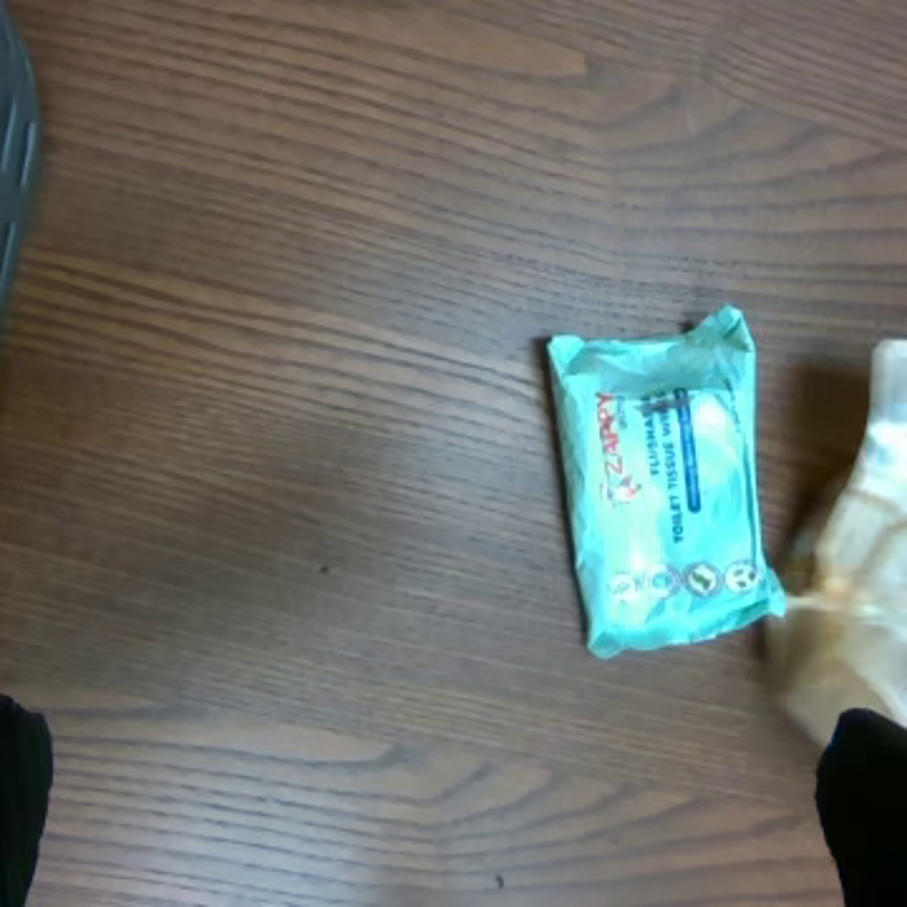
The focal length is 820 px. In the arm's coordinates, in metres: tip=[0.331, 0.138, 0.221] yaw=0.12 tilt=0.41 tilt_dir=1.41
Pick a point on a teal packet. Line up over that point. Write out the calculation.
Teal packet: pixel (656, 394)
Going straight down, the gripper lands at: (355, 503)
Gap right in the picture ≈ 0.112 m
Gap up in the picture ≈ 0.045 m
Picture right, in the arm's axes = (cos(yaw), sin(yaw)) = (cos(0.12), sin(0.12)) = (0.993, 0.120)
Picture up, in the arm's axes = (-sin(yaw), cos(yaw)) = (-0.120, 0.993)
Move = gap right × picture right + gap up × picture up = 0.112 × (0.993, 0.120) + 0.045 × (-0.120, 0.993) = (0.106, 0.058) m
Goal = tip + move = (0.331, 0.138) + (0.106, 0.058) = (0.437, 0.196) m
Distance to move = √(0.106² + 0.058²) = 0.121 m
Lined up before the move (within 0.02 m)? 0.121 ≥ 0.02, so no
